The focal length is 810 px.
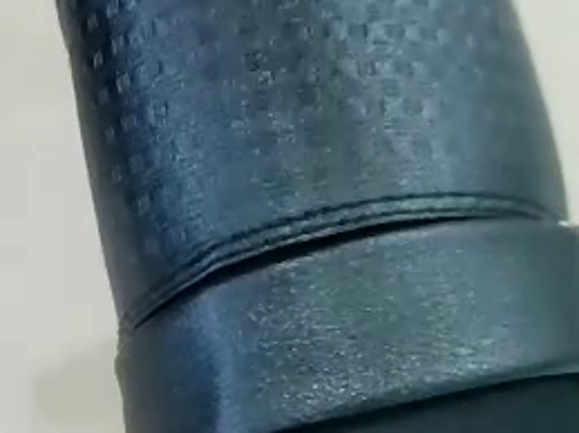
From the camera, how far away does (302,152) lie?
0.101 metres

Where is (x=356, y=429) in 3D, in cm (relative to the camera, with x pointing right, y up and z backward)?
(0.8, -2.5, -9.2)

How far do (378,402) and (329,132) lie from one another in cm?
3.4

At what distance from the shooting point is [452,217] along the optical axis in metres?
0.100

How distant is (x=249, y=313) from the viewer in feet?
0.319

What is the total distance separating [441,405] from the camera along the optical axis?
9.3 cm

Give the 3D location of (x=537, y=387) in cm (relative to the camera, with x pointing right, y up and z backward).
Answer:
(3.1, -2.0, -9.7)

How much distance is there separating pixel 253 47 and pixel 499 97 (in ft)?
0.113

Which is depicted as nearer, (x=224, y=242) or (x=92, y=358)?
(x=224, y=242)

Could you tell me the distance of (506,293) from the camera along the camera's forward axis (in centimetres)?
9.8

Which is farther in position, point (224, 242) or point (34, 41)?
point (34, 41)

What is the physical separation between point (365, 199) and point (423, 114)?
1.4cm

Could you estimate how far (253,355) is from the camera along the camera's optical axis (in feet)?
0.313

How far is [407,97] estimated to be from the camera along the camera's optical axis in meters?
0.104

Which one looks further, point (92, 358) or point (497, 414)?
point (92, 358)

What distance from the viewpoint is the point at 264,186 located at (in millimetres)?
101

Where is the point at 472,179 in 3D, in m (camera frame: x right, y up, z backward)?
(0.024, 0.005, -0.103)

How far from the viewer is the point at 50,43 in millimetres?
299

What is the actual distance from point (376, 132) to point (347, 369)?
0.030 metres
